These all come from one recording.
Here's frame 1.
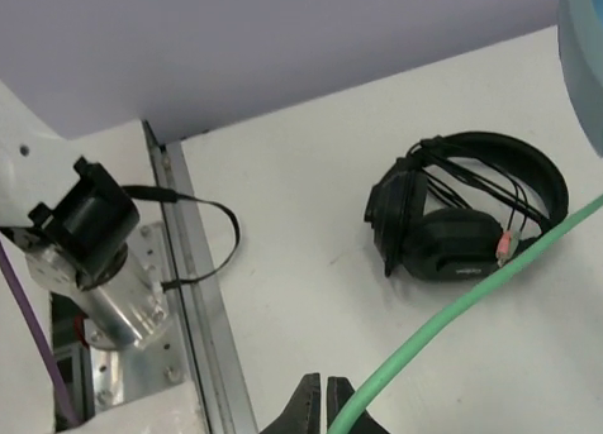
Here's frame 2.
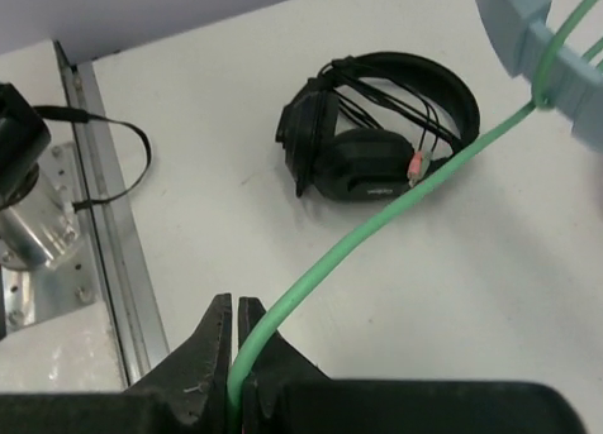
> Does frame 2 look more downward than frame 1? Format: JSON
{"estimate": "yes"}
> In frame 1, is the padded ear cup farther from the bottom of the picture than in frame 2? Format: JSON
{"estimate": "no"}
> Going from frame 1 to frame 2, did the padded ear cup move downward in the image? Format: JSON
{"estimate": "no"}
